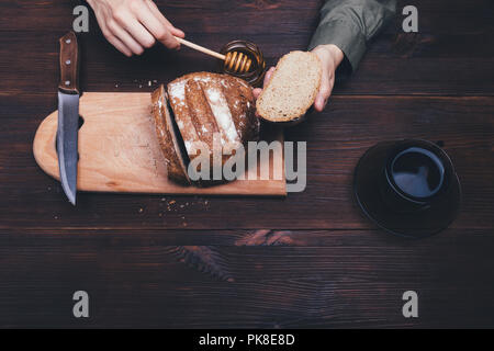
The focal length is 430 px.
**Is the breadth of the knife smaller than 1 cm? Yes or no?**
no

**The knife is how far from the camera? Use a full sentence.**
Seen from the camera, the knife lies at a depth of 59.8 cm.

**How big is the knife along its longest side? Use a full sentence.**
The overall length of the knife works out to 23.2 cm.

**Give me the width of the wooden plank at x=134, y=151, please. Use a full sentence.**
The wooden plank at x=134, y=151 has a width of 14.0 cm.

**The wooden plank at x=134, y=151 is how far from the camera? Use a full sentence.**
The estimated depth of the wooden plank at x=134, y=151 from the camera is 60.9 cm.

